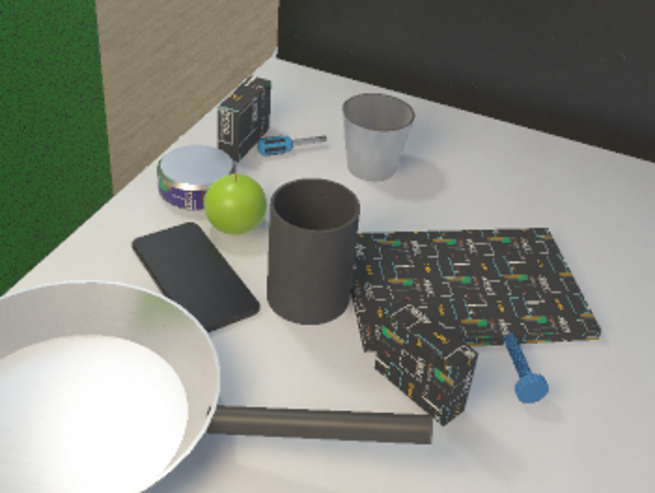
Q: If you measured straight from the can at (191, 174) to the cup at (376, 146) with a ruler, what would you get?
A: 20.6 centimeters
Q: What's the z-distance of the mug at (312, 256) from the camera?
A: 76.5 centimeters
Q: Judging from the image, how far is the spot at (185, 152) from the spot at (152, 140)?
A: 158.5 centimeters
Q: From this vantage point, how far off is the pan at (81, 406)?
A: 72.5 centimeters
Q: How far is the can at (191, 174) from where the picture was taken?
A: 93.1 centimeters
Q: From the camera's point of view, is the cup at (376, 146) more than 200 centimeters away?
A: no
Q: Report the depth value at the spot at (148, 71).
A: 280.4 centimeters
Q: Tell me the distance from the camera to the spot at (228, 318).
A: 80.7 centimeters
